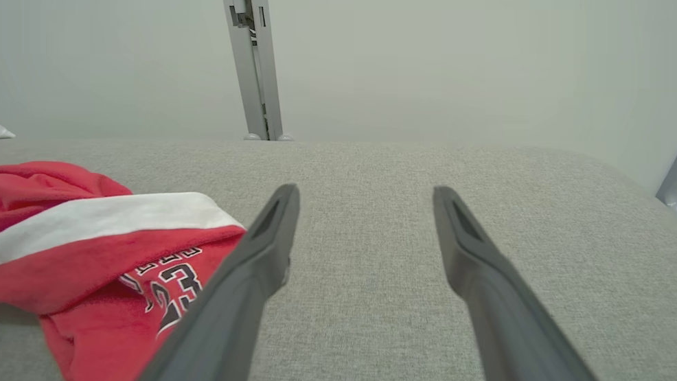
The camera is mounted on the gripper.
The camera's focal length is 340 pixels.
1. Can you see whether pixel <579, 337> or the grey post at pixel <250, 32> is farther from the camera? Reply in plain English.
Looks like the grey post at pixel <250, 32>.
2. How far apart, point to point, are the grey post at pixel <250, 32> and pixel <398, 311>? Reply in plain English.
0.61 m or so.
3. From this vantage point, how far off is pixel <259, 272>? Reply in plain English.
Approximately 0.08 m.
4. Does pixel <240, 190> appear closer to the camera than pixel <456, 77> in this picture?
Yes
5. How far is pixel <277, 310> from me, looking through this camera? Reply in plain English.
Depth: 0.23 m.
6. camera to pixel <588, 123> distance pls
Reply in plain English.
About 0.69 m.
